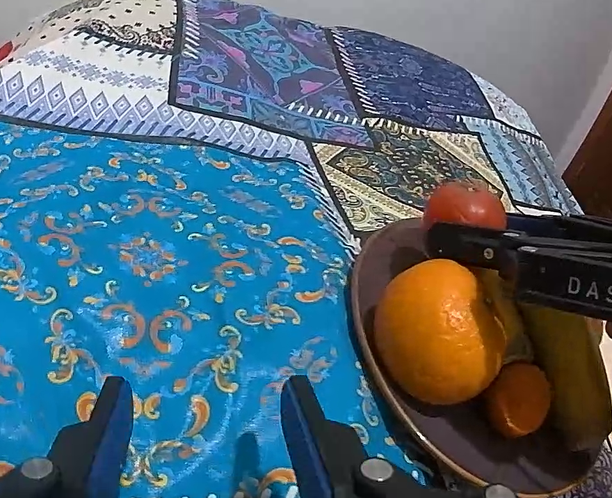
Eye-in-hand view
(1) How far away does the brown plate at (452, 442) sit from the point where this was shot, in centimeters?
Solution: 17.7
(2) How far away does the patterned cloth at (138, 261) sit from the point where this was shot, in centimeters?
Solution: 19.2
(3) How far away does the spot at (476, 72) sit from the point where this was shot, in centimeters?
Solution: 150.6
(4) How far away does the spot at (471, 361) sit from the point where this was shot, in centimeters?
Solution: 17.0
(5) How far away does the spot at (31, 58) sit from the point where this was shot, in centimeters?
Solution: 26.3
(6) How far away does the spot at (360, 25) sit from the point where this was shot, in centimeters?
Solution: 125.2
